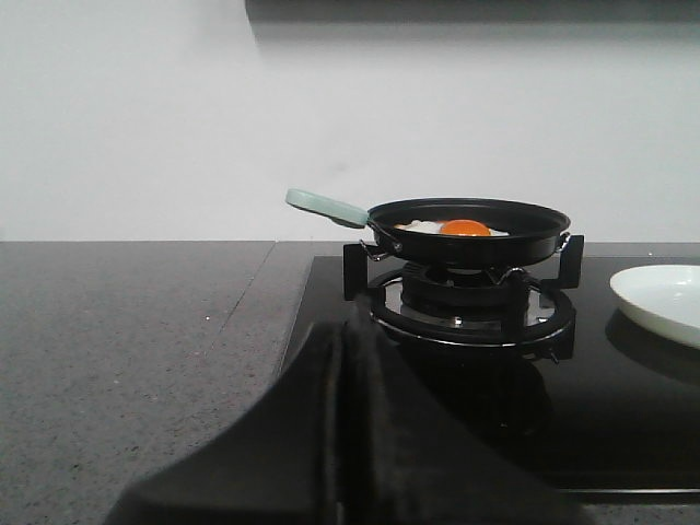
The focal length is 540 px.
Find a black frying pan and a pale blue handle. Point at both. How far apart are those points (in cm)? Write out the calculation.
Black frying pan: at (516, 216), depth ≈ 49.1 cm
Pale blue handle: at (343, 213), depth ≈ 38.0 cm
Difference in the image plane ≈ 15.6 cm
Depth difference = 49.1 - 38.0 = 11.1 cm
Straight-line distance = sqrt(difference in the image plane^2 + depth difference^2) = sqrt(15.6^2 + 11.1^2) = 19.1 cm
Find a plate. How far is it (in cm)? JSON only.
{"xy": [657, 295], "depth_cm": 49.4}
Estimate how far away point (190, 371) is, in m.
0.376
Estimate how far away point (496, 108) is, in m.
0.709
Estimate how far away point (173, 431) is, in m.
0.306
